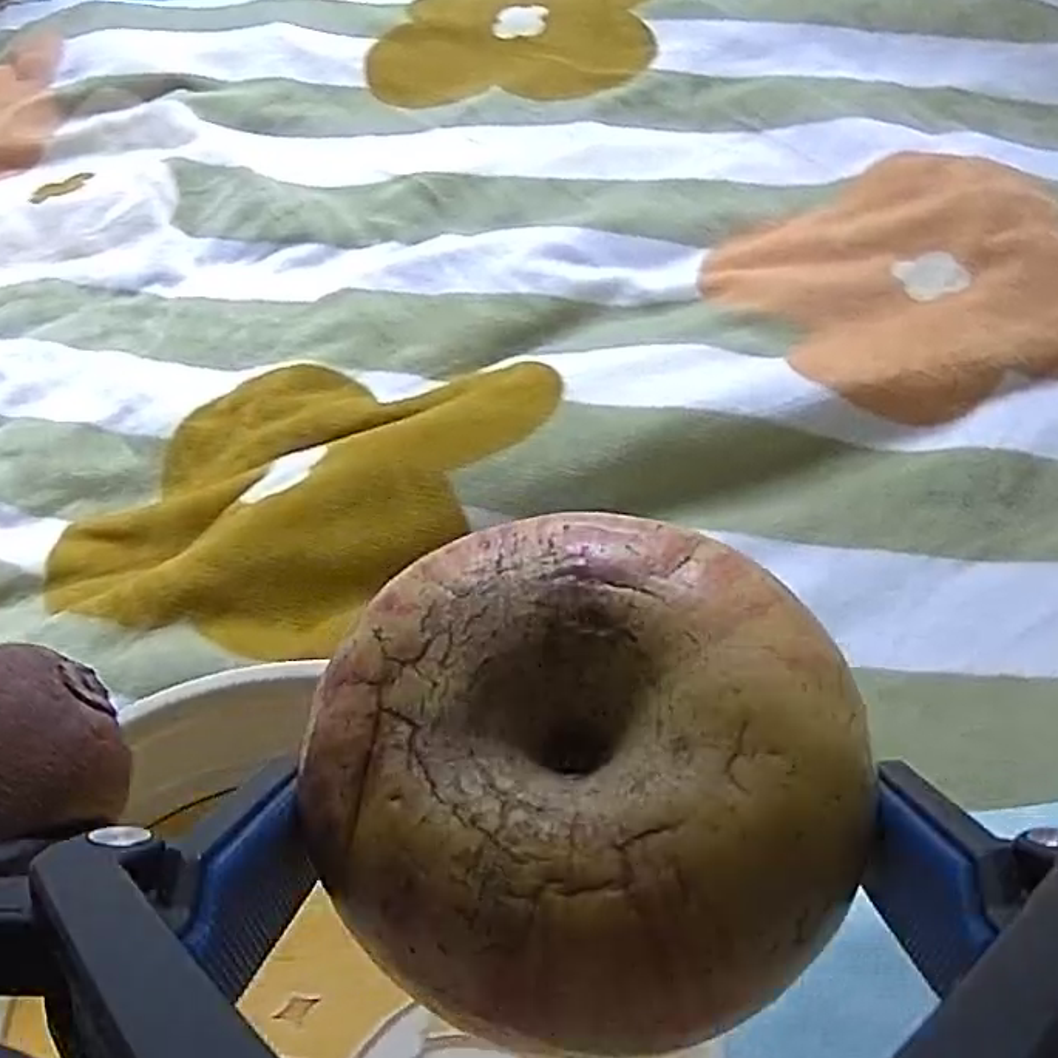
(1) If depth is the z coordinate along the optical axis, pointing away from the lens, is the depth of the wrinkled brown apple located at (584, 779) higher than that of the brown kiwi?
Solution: No.
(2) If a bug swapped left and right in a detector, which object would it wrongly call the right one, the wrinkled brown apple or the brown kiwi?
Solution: The brown kiwi.
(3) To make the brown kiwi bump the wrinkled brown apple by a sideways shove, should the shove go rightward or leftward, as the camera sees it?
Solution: Rightward.
